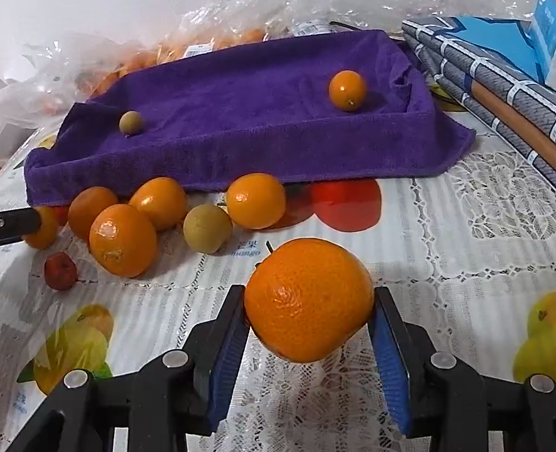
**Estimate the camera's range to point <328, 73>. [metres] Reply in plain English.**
In this image, the depth of point <328, 73> is roughly 0.325 metres.

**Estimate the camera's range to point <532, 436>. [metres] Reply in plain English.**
In this image, the depth of point <532, 436> is roughly 0.044 metres.

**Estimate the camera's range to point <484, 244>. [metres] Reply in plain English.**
In this image, the depth of point <484, 244> is roughly 0.152 metres.

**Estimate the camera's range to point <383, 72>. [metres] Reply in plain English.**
In this image, the depth of point <383, 72> is roughly 0.271 metres.

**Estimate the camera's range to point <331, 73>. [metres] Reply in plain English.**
In this image, the depth of point <331, 73> is roughly 0.323 metres.

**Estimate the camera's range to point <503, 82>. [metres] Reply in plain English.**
In this image, the depth of point <503, 82> is roughly 0.179 metres.

